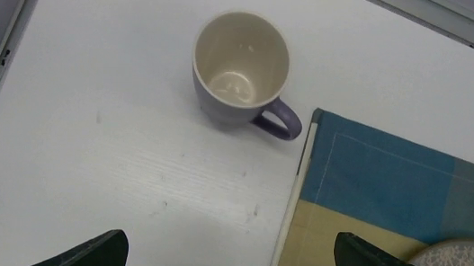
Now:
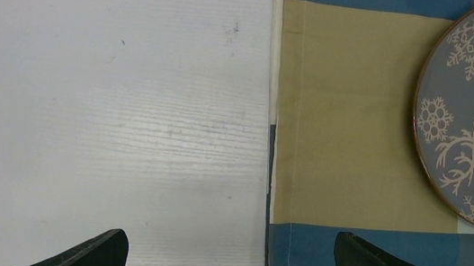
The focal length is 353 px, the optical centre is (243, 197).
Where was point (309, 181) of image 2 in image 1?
out of view
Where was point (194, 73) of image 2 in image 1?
[215, 239]
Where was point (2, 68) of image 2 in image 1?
[67, 201]
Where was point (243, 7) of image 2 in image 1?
[265, 197]
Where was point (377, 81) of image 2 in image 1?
out of view
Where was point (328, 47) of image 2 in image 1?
[324, 242]
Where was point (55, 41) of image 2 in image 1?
[114, 190]
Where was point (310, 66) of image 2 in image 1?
[306, 255]
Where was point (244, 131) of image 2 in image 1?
out of view
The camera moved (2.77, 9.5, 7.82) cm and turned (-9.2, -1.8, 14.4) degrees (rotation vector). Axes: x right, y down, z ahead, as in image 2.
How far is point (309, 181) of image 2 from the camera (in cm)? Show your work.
Same point in image 1: out of view, so can't triangulate
Depth ≈ 31.0 cm
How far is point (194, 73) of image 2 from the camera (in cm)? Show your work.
Same point in image 1: (215, 239)
Lens distortion: small
With the camera's turn undone = (215, 239) rotated by (9.2, 1.8, -14.4) degrees = (230, 187)
Shift in y = 187 − 73 = 114 px
Pixels from centre = 187 − 197 = -10 px
Depth = (focal length × move down − pixels from centre × move ahead) / shift = (353 × 9.5 − (-10) × 7.82) / 114 = (3353.5 − (-78.2)) / 114 = 3431.7 / 114 = 30.1 cm
